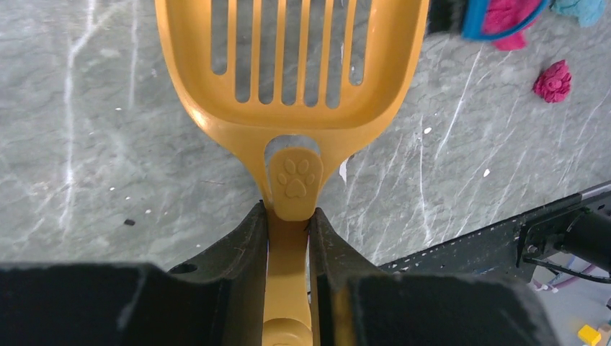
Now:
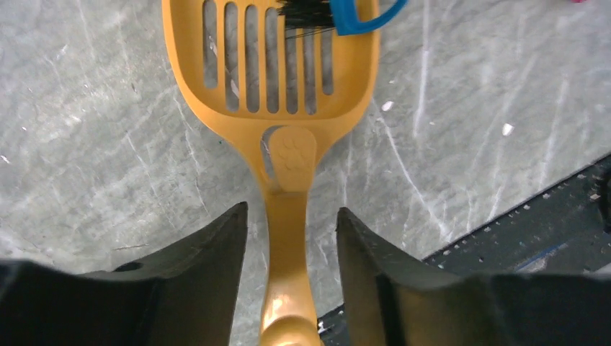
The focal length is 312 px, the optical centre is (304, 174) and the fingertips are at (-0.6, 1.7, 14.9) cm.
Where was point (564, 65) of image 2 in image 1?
[527, 140]
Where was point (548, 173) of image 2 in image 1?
[498, 212]
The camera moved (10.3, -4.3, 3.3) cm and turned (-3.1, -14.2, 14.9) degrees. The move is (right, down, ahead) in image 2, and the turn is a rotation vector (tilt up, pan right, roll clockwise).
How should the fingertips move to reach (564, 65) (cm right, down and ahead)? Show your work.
Same point in image 1: (527, 140)
Lens distortion: small
Corrected for the turn = (527, 140) rotated by (3.1, 14.2, -14.9) degrees = (651, 29)
Disparity in x = 651 - 564 = 87 px
Pixels from centre = 651 - 304 = 347 px
Depth = (focal length · move right - pixels from centre · move ahead) / disparity = (312 · 10.3 - 347 · 3.3) / 87 = (3213.6 - 1145.1) / 87 = 2068.5 / 87 = 23.8 cm
Right of the camera ≈ 20.1 cm
Down from the camera ≈ -8.5 cm
Offset = (right, down, depth) - fingertips = (20.1, -8.5, 23.8) - (-0.6, 1.7, 14.9) = (20.7, -10.2, 8.9) cm
Would closing now pinch that exact spot? no
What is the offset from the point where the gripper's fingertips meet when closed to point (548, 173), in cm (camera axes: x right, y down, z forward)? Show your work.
Same point in image 1: (498, 212)
Lens distortion: small
Corrected for the turn = (498, 212) rotated by (3.1, 14.2, -14.9) degrees = (629, 128)
Disparity in x = 629 - 548 = 81 px
Pixels from centre = 629 - 304 = 325 px
Depth = (focal length · move right - pixels from centre · move ahead) / disparity = (312 · 10.3 - 325 · 3.3) / 81 = (3213.6 - 1072.5) / 81 = 2141.1 / 81 = 26.4 cm
Right of the camera ≈ 20.9 cm
Down from the camera ≈ -0.1 cm
Offset = (right, down, depth) - fingertips = (20.9, -0.1, 26.4) - (-0.6, 1.7, 14.9) = (21.5, -1.8, 11.5) cm
Would closing now pinch that exact spot? no
